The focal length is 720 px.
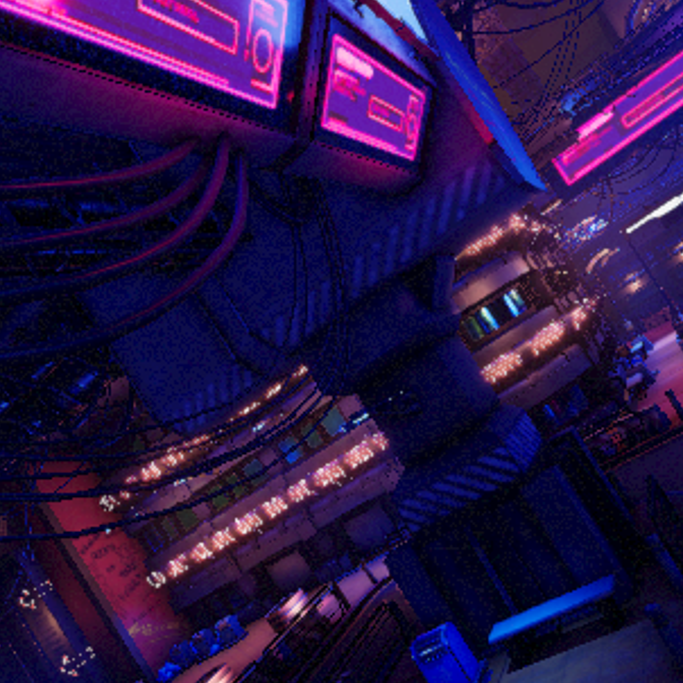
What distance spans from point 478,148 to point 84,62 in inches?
334

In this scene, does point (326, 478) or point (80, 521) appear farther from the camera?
point (80, 521)

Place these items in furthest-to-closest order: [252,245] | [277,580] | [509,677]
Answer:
[277,580] > [252,245] > [509,677]

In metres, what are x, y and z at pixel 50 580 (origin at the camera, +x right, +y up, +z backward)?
(-14.29, -11.83, -34.32)

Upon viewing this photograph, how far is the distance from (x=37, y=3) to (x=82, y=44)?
17.6 inches

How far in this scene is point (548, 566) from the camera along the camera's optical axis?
13430 millimetres

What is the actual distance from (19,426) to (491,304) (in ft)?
60.2

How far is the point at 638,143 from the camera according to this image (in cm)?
4860

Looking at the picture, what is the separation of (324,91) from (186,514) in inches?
1216

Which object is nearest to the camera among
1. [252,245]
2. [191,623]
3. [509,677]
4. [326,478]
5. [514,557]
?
[509,677]

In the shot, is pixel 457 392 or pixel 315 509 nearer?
pixel 457 392

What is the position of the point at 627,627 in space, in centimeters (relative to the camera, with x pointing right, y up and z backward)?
(484, -488, -1179)

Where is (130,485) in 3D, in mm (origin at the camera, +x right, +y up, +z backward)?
(-1480, -1024, -4967)

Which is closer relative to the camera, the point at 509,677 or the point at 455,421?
the point at 509,677

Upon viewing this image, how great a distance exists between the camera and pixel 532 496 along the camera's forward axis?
13.3 meters

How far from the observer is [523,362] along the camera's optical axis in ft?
92.7

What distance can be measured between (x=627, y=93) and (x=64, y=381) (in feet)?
133

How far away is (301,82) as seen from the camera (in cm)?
818

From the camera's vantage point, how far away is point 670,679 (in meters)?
9.62

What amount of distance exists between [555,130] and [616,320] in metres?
38.8

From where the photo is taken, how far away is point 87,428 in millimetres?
35823

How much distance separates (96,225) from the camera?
199 inches

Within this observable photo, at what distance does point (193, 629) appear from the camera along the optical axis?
120 feet
